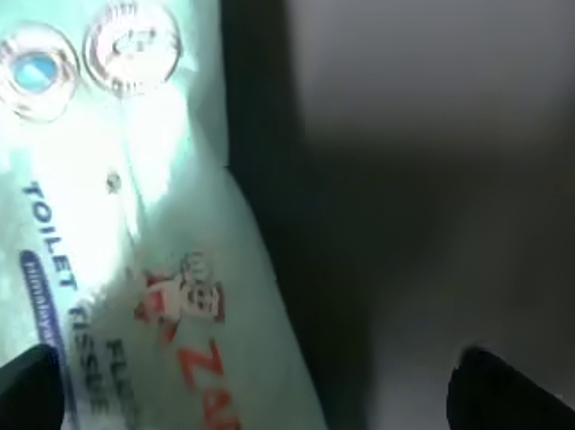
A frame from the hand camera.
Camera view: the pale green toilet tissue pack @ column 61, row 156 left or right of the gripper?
left
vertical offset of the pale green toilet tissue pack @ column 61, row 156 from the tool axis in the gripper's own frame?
up: 3.5 cm
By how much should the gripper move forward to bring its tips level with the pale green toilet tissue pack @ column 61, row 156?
1.1 cm
